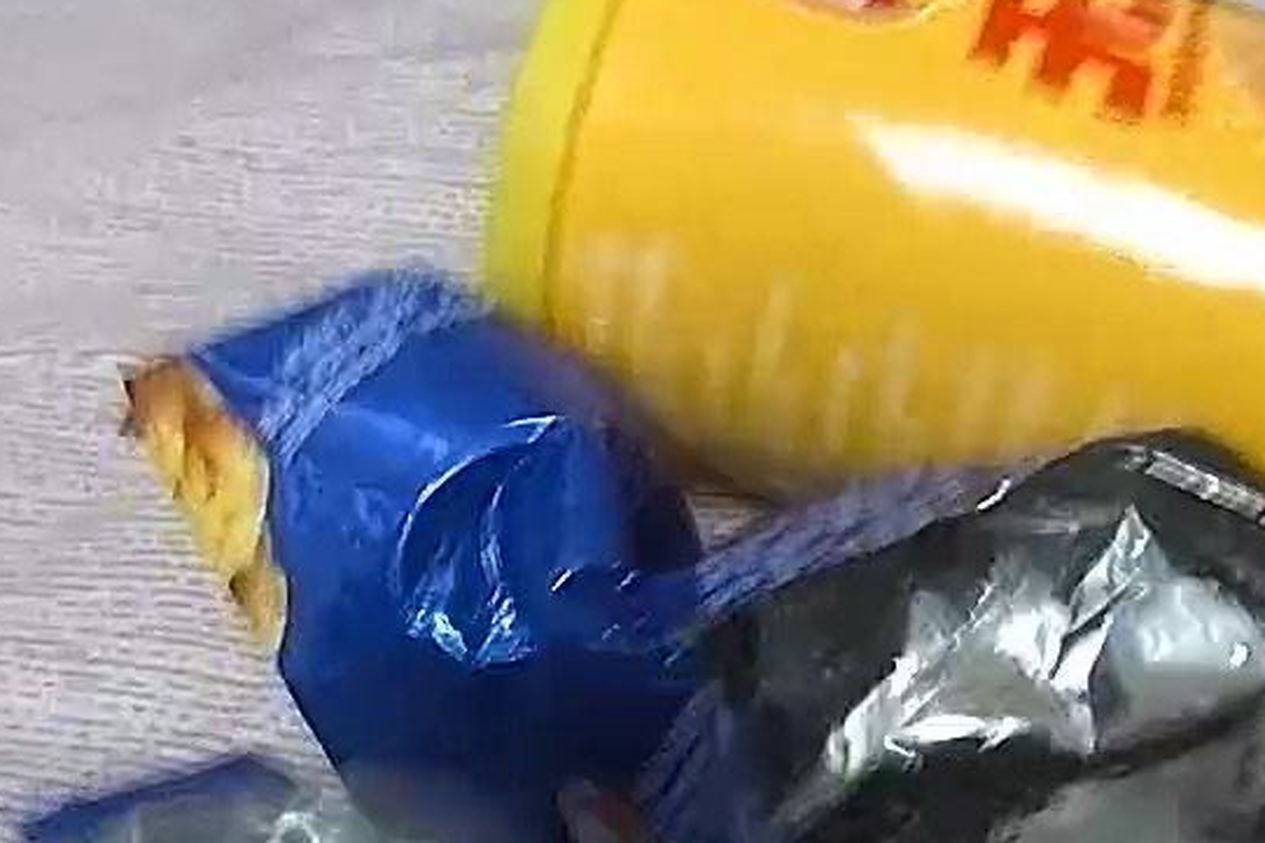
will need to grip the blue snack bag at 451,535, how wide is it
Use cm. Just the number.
3.6
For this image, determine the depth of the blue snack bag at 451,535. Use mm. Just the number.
115
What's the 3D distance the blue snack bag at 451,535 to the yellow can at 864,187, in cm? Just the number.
4.5
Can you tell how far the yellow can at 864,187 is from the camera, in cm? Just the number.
11.6
